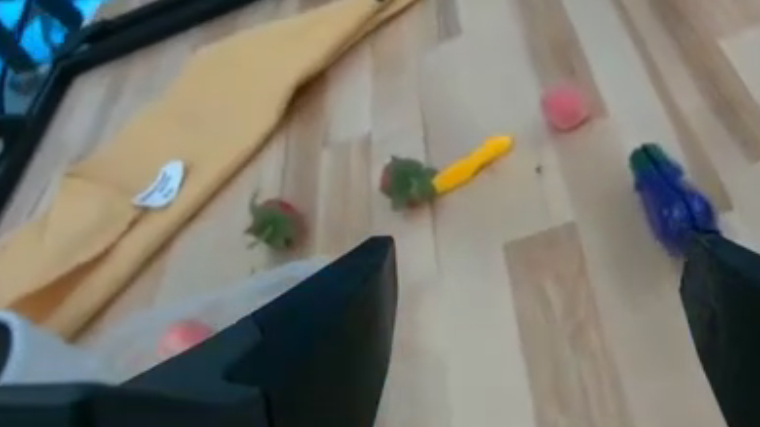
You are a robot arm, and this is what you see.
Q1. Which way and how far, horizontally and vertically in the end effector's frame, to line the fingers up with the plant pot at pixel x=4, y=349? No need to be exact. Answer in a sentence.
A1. Shift 295 millimetres left and 185 millimetres down.

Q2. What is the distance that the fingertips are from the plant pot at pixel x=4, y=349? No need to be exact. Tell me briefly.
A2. About 409 millimetres straight-line.

